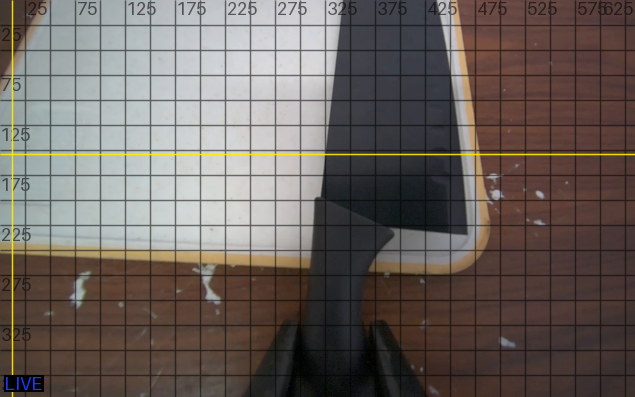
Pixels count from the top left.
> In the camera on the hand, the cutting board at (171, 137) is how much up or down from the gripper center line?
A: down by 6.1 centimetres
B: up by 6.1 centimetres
B
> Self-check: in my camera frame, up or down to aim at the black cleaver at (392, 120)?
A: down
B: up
B
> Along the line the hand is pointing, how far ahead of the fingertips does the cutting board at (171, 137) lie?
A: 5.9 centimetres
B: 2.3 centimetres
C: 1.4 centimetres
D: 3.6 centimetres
A
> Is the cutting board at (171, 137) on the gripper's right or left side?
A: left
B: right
A
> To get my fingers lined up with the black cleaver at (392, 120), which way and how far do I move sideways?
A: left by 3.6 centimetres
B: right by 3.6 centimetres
B
